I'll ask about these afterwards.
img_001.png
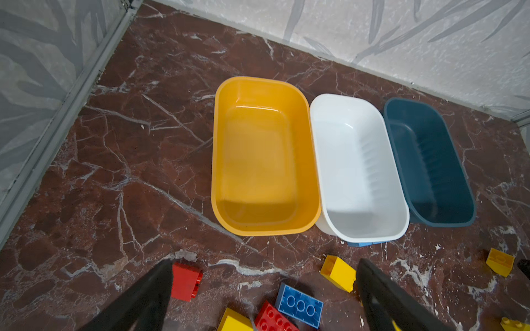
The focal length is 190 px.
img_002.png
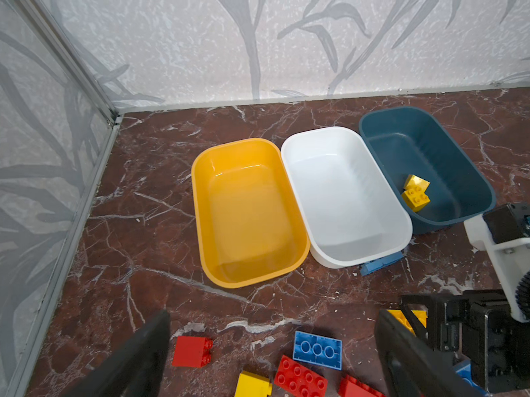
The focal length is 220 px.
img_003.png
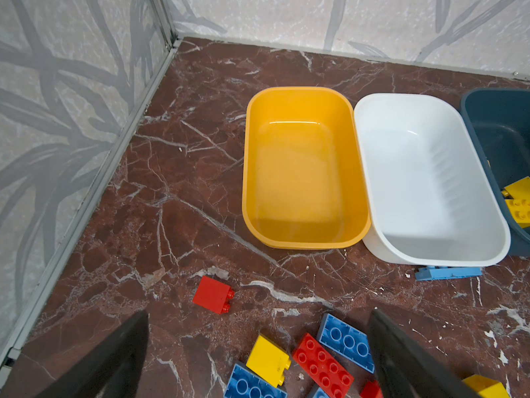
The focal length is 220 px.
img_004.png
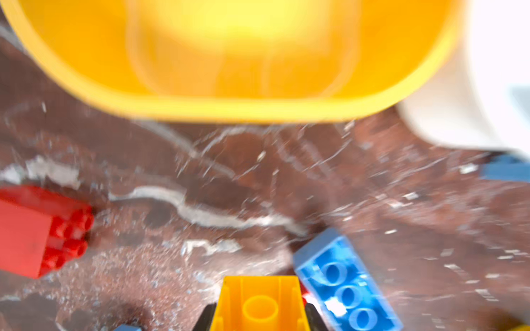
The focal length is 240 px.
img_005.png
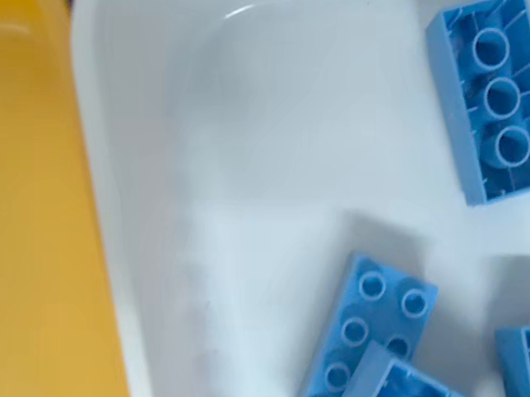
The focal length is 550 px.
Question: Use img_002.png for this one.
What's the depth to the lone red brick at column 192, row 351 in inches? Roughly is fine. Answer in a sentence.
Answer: The lone red brick at column 192, row 351 is at a depth of 12in.

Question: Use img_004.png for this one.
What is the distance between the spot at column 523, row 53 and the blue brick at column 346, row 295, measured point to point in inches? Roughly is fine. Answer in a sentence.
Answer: The spot at column 523, row 53 and the blue brick at column 346, row 295 sit about 7in from each other.

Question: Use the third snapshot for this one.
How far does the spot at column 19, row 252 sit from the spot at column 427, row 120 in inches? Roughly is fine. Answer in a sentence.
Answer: Measured in 3D, the distance from the spot at column 427, row 120 to the spot at column 19, row 252 is 26in.

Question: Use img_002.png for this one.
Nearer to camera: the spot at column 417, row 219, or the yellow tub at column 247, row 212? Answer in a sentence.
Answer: Between the spot at column 417, row 219 and the yellow tub at column 247, row 212, the one closer to the camera is the spot at column 417, row 219.

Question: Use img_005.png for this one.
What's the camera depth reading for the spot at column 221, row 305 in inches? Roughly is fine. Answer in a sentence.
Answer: The spot at column 221, row 305 lies at roughly 8in from the camera.

